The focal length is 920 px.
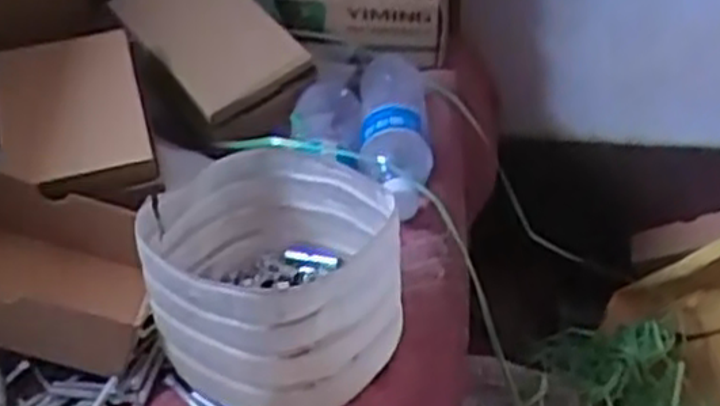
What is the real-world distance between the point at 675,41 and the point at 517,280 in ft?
1.303

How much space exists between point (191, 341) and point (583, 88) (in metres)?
0.681

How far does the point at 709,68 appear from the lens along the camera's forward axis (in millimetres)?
1094

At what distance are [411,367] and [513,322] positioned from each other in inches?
25.65

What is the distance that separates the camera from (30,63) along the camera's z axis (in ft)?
2.794

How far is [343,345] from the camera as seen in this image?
0.580m

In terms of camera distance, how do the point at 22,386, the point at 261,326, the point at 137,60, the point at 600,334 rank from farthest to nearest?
the point at 600,334, the point at 137,60, the point at 22,386, the point at 261,326

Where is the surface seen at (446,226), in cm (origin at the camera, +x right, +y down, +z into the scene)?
(7.4, 2.0, 78.5)

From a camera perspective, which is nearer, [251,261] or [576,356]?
[251,261]

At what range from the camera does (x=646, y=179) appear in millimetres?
1219

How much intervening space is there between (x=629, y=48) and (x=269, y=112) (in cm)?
43.3

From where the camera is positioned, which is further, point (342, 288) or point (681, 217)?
point (681, 217)

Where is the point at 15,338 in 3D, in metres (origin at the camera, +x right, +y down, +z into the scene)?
(-0.236, 0.093, 0.625)

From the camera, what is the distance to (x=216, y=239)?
0.681 metres

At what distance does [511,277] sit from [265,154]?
68.2 centimetres

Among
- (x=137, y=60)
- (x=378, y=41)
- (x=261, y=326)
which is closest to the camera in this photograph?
(x=261, y=326)

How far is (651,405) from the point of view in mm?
1039

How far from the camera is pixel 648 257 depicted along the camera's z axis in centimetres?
123.5

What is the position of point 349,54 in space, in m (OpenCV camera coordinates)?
(-0.012, -0.158, 0.988)

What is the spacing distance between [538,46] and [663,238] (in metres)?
0.305

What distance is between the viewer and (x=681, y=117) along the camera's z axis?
1110 mm

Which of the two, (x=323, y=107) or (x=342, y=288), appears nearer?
(x=342, y=288)

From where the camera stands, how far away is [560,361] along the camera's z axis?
1.099 meters
